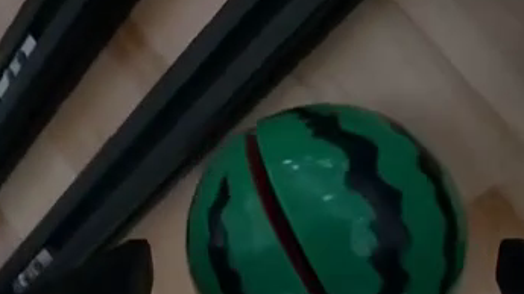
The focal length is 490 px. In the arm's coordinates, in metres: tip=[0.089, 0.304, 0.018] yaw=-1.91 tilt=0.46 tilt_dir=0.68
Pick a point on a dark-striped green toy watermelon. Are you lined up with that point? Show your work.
Dark-striped green toy watermelon: at (327, 228)
Spot straight below the gripper: (329, 268)
Gap right in the picture ~ 0.006 m
Gap up in the picture ~ 0.013 m
Picture right, in the arm's axes = (cos(yaw), sin(yaw)) = (cos(-1.91), sin(-1.91)) = (-0.333, -0.943)
Picture up, in the arm's axes = (-sin(yaw), cos(yaw)) = (0.943, -0.333)
Move = gap right * picture right + gap up * picture up = 0.006 * (-0.333, -0.943) + 0.013 * (0.943, -0.333) = (0.010, -0.010) m
New position = tip + move = (0.089, 0.304) + (0.010, -0.010) = (0.099, 0.294) m
Distance to move = sqrt(0.010**2 + (-0.010)**2) = 0.014 m
Lined up (within 0.02 m)? 0.014 < 0.02, so yes
